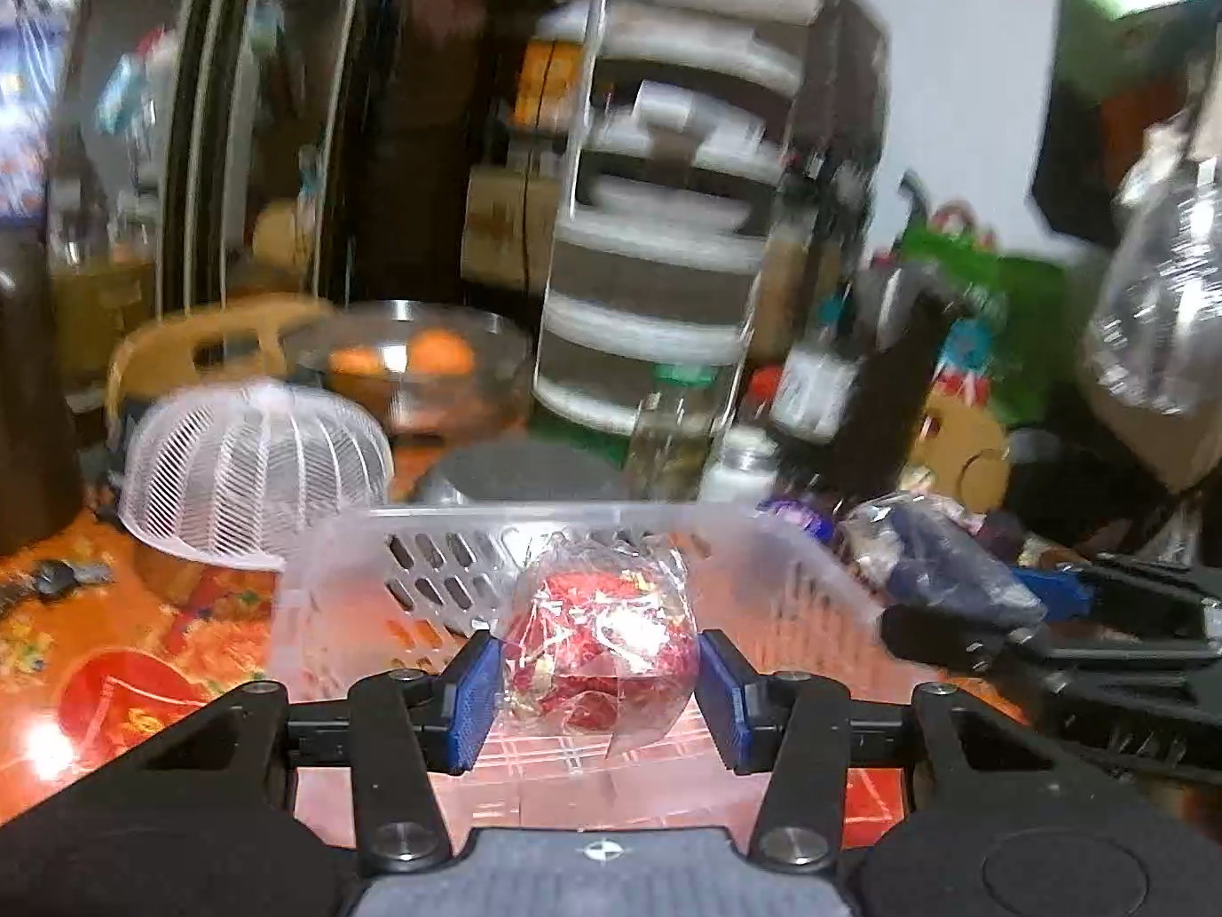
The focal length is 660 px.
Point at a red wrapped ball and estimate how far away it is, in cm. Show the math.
Position in the image: (603, 656)
Opposite edges: (506, 645), (695, 640)
Apparent size = sqrt((695 - 506)**2 + (645 - 640)**2) = 189 px
Real size ~ 4.0 cm
Distance = focal length * real size / apparent size = 660 * 4.0 / 189 = 14.0 cm
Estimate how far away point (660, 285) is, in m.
0.638
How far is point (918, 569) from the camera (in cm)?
18.8
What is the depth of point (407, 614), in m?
0.355
